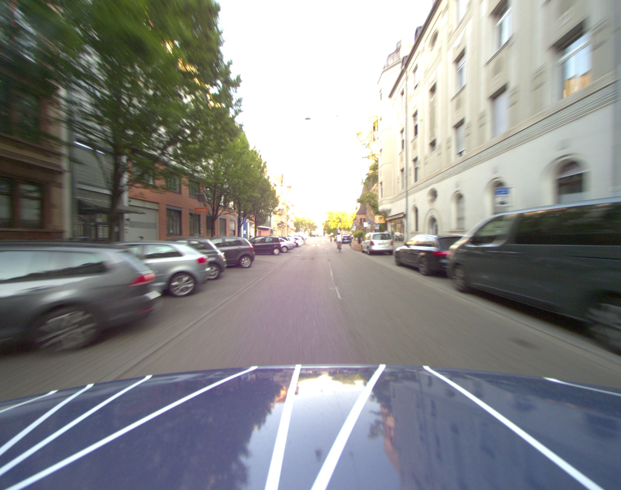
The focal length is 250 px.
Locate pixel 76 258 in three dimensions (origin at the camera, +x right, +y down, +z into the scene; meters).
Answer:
(-3.39, 0.20, 3.44)

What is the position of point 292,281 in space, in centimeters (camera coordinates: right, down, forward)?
(-68, 133, 907)

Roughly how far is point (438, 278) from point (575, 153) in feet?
17.1

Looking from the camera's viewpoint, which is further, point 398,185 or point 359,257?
point 398,185

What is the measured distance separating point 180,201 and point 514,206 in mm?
22966

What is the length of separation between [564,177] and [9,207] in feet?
75.3

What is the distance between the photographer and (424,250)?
920 centimetres

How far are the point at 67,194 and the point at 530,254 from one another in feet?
57.7

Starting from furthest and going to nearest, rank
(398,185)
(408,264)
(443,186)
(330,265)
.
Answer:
1. (398,185)
2. (443,186)
3. (330,265)
4. (408,264)

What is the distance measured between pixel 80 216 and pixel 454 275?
64.2 feet

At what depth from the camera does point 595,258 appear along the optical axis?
323 centimetres

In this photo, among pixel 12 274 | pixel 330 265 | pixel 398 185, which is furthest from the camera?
pixel 398 185

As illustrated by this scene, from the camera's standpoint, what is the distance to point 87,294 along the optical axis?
3284 mm

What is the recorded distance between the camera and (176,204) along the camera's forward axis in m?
21.2

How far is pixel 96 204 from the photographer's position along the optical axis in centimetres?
1310

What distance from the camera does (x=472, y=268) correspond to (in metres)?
5.80

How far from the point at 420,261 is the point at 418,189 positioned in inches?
468

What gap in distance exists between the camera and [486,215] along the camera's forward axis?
11576 millimetres

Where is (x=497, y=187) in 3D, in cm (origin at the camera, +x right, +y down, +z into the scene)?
(806, -248, 1117)

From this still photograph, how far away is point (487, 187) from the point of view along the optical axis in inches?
452

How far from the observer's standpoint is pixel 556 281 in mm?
3728

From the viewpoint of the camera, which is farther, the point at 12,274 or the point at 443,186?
the point at 443,186

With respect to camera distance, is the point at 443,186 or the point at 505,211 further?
the point at 443,186
